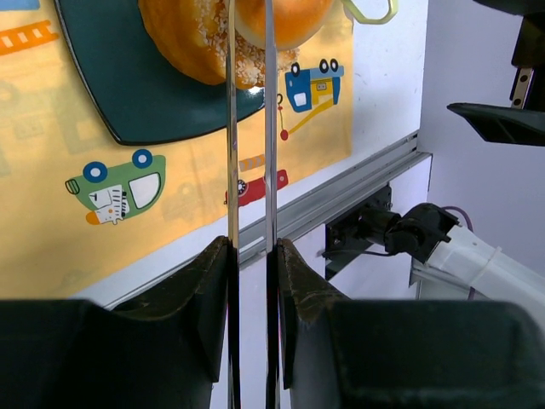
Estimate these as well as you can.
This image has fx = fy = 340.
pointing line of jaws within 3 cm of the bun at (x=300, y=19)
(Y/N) N
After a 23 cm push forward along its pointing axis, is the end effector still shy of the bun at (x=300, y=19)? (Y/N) N
